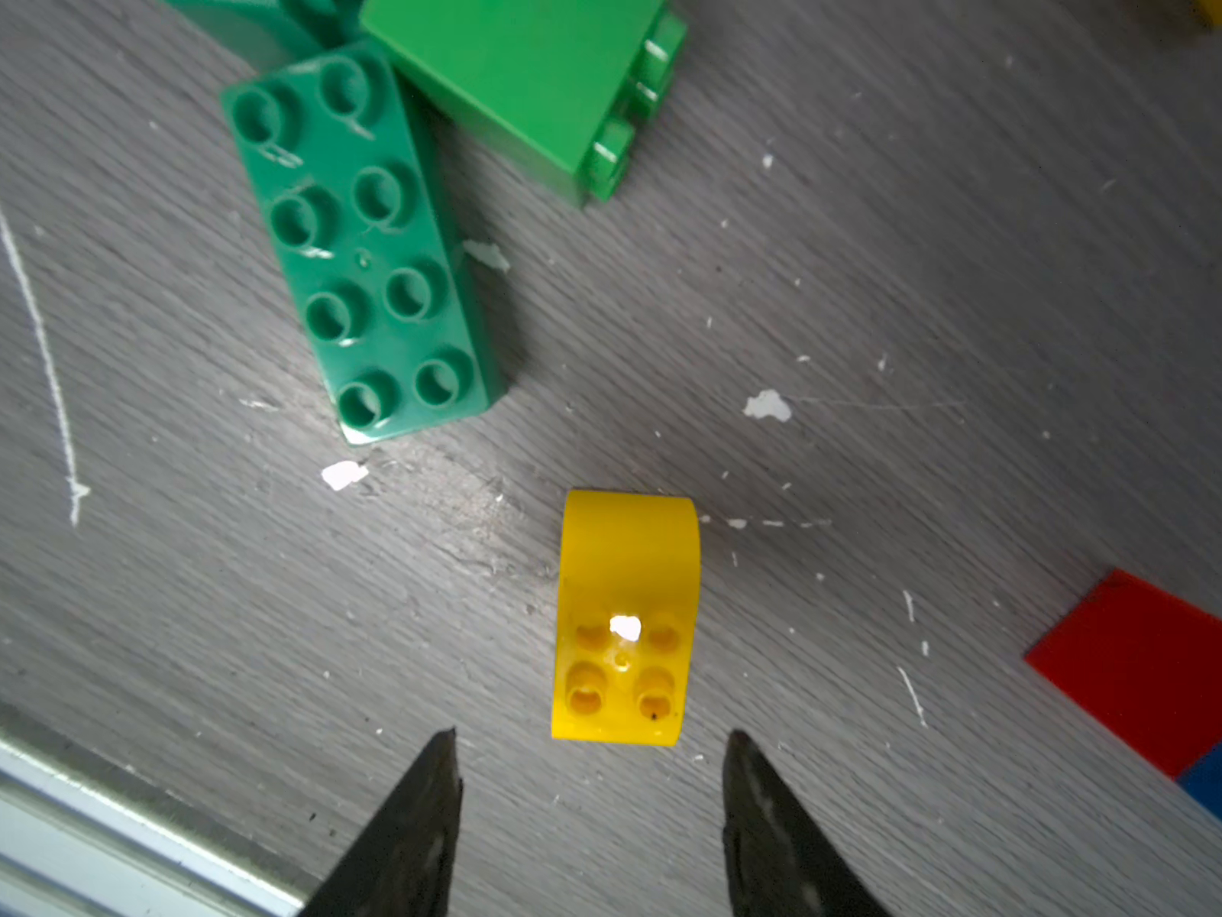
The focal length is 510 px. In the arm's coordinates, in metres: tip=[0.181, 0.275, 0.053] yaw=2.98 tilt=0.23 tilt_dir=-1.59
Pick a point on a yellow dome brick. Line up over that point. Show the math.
Yellow dome brick: pixel (626, 620)
Going straight down, the gripper lands at: (605, 682)
Gap right in the picture ~ 0.005 m
Gap up in the picture ~ 0.015 m
Picture right, in the arm's axes = (cos(yaw), sin(yaw)) = (cos(2.98), sin(2.98)) = (-0.987, 0.161)
Picture up, in the arm's axes = (-sin(yaw), cos(yaw)) = (-0.161, -0.987)
Move = gap right * picture right + gap up * picture up = 0.005 * (-0.987, 0.161) + 0.015 * (-0.161, -0.987) = (-0.007, -0.014) m
New position = tip + move = (0.181, 0.275) + (-0.007, -0.014) = (0.174, 0.261) m
Length of the move = sqrt((-0.007)**2 + (-0.014)**2) = 0.016 m
Lined up before moving (within 0.02 m)? 0.016 < 0.02, so yes
